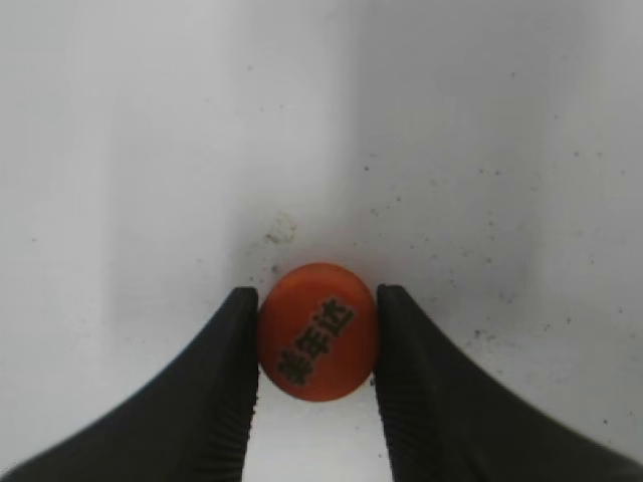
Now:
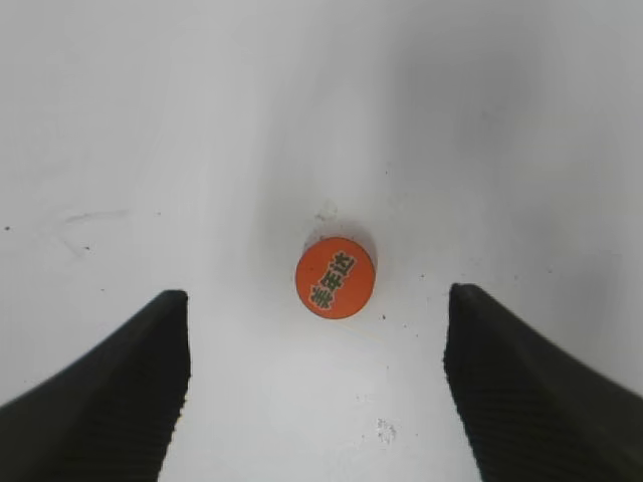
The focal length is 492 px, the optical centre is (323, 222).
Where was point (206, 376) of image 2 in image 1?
hidden
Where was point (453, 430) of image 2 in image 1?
out of view
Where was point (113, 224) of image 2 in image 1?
out of view
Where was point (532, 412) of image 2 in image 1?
on the gripper
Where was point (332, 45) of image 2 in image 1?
out of view
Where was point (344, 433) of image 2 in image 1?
out of view
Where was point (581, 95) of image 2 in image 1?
out of view
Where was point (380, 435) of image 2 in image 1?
out of view
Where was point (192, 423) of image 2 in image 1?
out of view
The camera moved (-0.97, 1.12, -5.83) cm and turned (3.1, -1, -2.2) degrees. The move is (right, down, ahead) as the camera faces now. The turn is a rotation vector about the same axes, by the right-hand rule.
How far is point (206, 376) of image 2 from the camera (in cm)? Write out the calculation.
Same point in image 1: hidden, so can't triangulate
Depth ≈ 18.8 cm
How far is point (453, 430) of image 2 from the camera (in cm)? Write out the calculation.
Same point in image 1: out of view, so can't triangulate
Depth ≈ 17.5 cm
